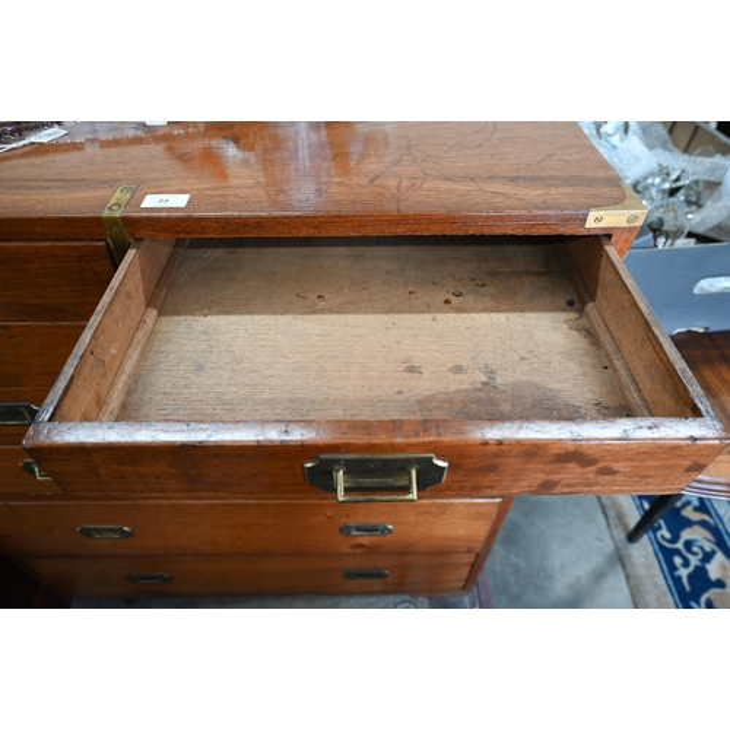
Which has the larger distance to the camera, the brass drawer pull seen at (375, 476) or the drawer interior seen at (377, 333)? Use a full sentence. -> Measured from the camera, the farther of the brass drawer pull seen at (375, 476) and the drawer interior seen at (377, 333) is the drawer interior.
If you measured from the camera, would the brass hinge plate seen at (116, 219) or the surface at (256, 289) be closer? Use a full sentence. -> Between the brass hinge plate seen at (116, 219) and the surface at (256, 289), the one more in the foreground is the brass hinge plate seen at (116, 219).
What's nearer the camera in this picture, the drawer front seen at (253, 575) or the surface at (497, 390)? Use a full sentence. -> Of the two, the drawer front seen at (253, 575) and the surface at (497, 390), the one nearest the camera is the surface at (497, 390).
